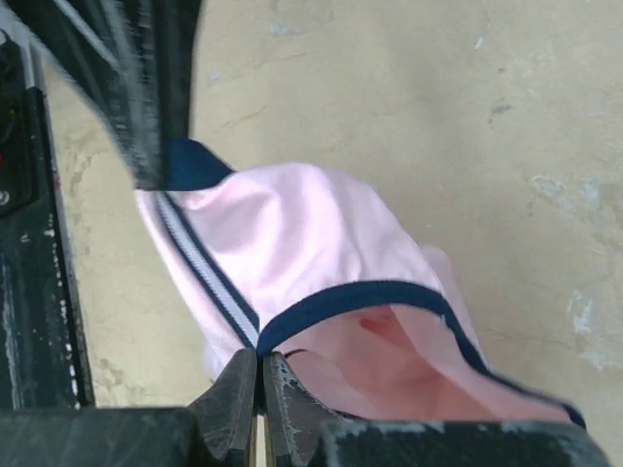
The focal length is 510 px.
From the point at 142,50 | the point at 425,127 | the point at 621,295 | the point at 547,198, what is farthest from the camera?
the point at 425,127

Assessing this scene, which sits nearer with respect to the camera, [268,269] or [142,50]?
[142,50]

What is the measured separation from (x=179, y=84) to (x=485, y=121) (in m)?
0.262

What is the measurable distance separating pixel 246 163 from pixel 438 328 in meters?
0.266

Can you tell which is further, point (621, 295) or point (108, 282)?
point (108, 282)

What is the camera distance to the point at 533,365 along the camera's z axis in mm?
310

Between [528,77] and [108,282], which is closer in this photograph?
[528,77]

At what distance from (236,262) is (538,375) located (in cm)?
23.2

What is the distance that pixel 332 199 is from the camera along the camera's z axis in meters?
0.160

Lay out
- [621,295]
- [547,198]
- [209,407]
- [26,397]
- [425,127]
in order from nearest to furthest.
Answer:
1. [209,407]
2. [621,295]
3. [547,198]
4. [425,127]
5. [26,397]

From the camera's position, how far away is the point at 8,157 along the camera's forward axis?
1.583ft

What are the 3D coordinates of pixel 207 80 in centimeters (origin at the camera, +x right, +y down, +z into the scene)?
(-9.1, -13.3, 43.6)

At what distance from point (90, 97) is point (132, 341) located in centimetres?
29.4

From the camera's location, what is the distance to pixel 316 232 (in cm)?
15.6

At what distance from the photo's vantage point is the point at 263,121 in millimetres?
408

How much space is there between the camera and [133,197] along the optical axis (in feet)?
1.427

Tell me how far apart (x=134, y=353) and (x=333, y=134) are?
23.6 centimetres

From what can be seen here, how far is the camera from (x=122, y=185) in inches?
17.38

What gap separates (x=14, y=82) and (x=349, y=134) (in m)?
0.373

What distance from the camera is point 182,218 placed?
0.502ft

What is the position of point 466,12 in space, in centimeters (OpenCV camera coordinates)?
(11.0, -15.9, 37.2)

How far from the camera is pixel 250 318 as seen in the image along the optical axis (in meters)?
0.147

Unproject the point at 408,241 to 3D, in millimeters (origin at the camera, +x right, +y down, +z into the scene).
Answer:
(32, 3, 173)
